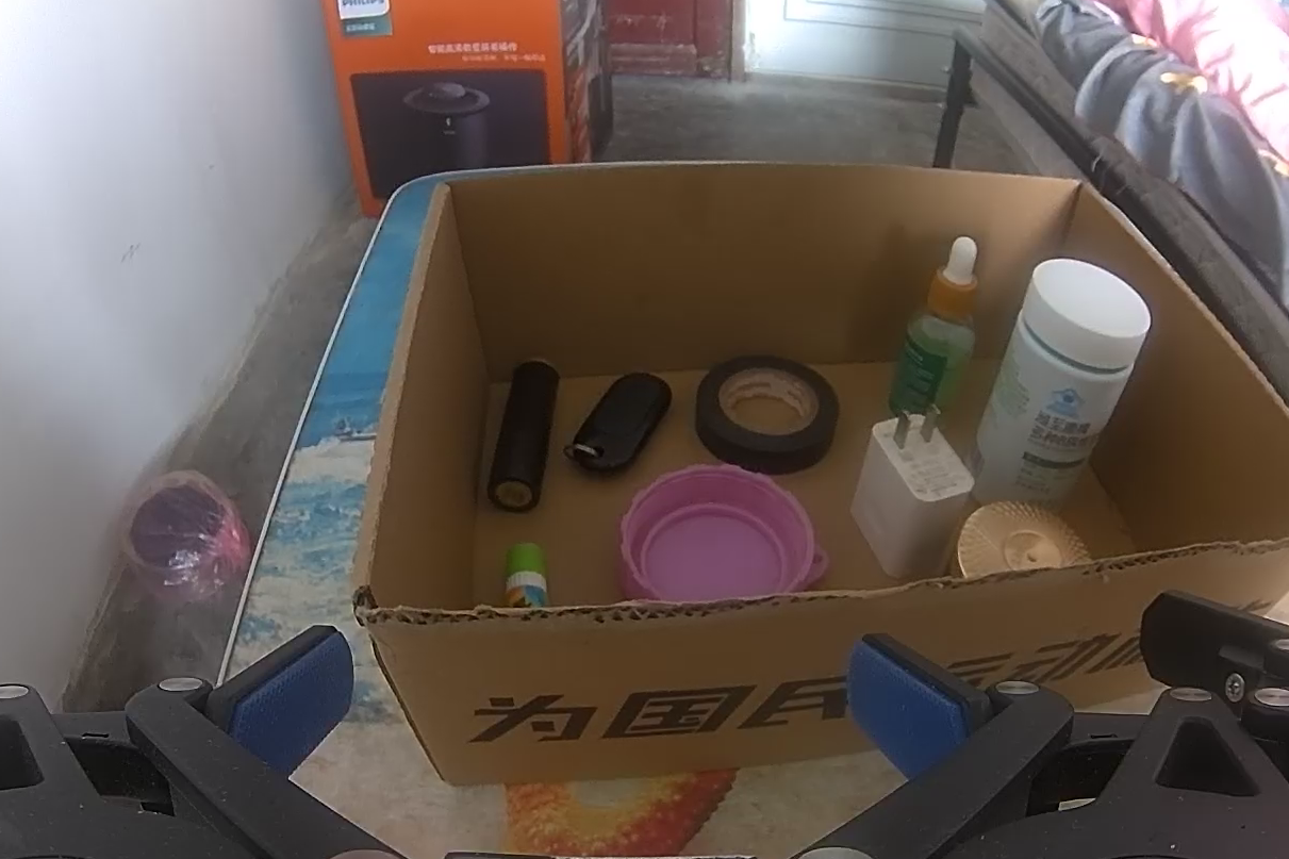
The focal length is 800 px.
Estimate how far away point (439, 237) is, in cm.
28.5
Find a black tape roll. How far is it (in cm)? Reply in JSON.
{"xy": [748, 377], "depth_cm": 36.5}
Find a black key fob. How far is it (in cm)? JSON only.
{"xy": [630, 410], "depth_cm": 35.2}
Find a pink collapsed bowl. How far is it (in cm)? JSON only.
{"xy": [707, 530], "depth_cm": 31.0}
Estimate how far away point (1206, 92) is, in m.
0.58
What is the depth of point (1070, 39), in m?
0.75
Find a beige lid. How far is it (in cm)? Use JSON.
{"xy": [1009, 535], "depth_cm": 25.6}
